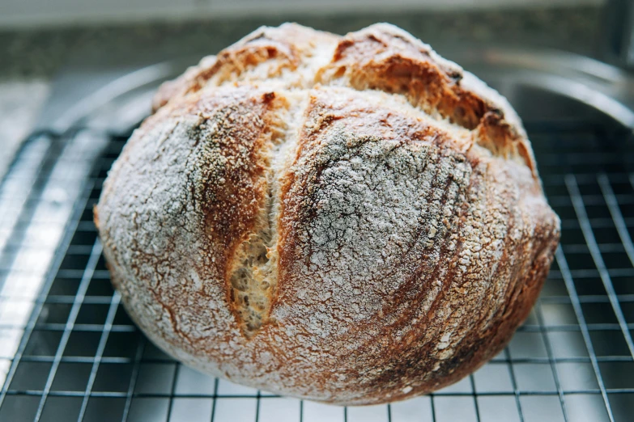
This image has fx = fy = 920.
narrower than 0.3m, the loaf of bread located at (328, 218)?
=> Yes
From where this photo was taken, how far away is the loaf of bread located at (328, 218), in meters? Tell me briefly.
=> About 0.421m.
